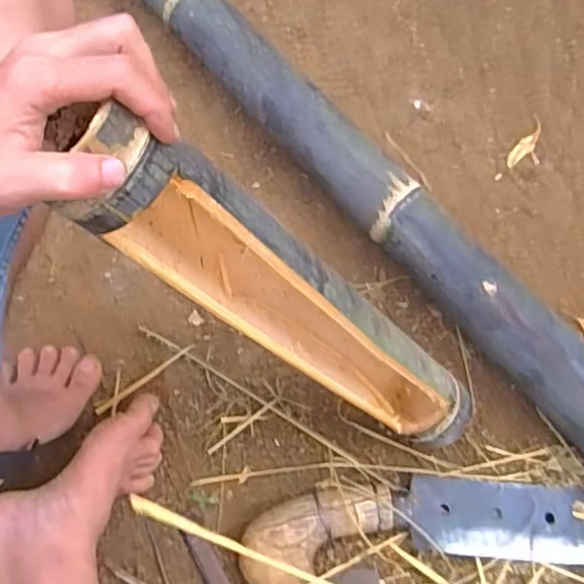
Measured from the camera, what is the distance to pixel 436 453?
2.223 feet

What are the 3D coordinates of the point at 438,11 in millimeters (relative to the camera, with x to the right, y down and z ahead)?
(201, -389, 835)

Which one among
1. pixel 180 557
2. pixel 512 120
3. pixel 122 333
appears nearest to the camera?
pixel 180 557

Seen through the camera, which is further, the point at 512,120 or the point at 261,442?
the point at 512,120

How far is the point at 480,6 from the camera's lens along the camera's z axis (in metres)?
0.84

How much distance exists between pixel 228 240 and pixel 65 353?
31.9cm

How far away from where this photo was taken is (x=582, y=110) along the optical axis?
0.81m

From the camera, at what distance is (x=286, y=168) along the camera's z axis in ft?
2.53

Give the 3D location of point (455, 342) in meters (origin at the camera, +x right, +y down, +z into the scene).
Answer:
(0.184, 0.055, 0.721)

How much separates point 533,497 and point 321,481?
0.714 ft

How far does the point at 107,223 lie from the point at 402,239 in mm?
413

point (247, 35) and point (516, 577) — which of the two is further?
point (247, 35)

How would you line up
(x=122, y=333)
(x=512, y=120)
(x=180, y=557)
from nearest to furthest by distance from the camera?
(x=180, y=557)
(x=122, y=333)
(x=512, y=120)

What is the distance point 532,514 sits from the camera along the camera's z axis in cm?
65.4

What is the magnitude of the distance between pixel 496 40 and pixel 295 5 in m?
0.28

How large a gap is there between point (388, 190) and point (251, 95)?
0.20 m

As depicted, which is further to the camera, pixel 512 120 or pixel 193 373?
pixel 512 120

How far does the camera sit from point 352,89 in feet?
2.66

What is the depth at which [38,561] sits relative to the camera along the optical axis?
508 millimetres

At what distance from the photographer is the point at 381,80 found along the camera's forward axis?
812 mm

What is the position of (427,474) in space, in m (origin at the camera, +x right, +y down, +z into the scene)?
(0.137, 0.186, 0.662)

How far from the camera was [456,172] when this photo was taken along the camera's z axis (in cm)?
78.0

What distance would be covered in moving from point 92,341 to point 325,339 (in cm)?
28.4
